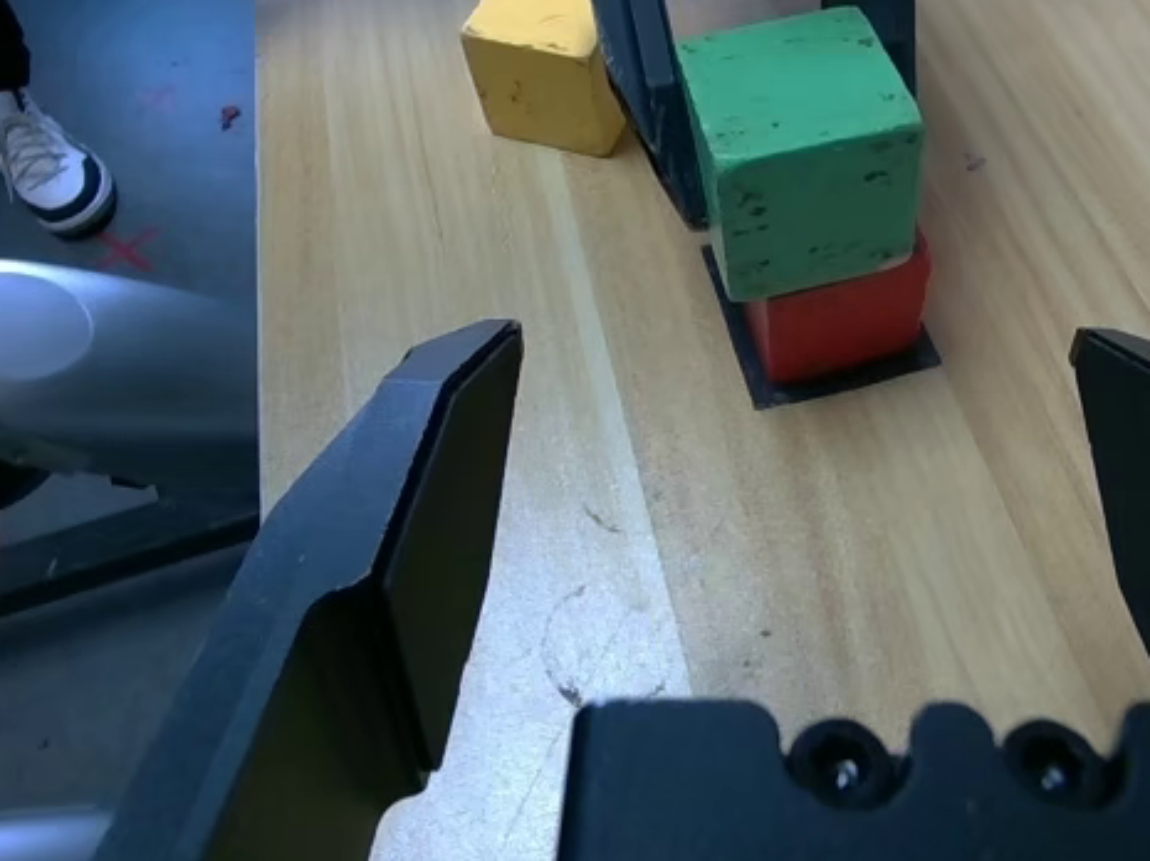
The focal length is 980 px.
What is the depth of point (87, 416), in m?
0.438
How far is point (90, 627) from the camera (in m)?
0.981
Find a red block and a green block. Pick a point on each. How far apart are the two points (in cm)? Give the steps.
Red block: pixel (839, 322), depth ≈ 22.8 cm
Green block: pixel (800, 149), depth ≈ 17.5 cm
Difference across the image ≈ 3.5 cm
Depth difference = 22.8 - 17.5 = 5.3 cm
Total distance = sqrt(difference across the image^2 + depth difference^2) = sqrt(3.5^2 + 5.3^2) = 6.4 cm
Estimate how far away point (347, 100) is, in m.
0.311
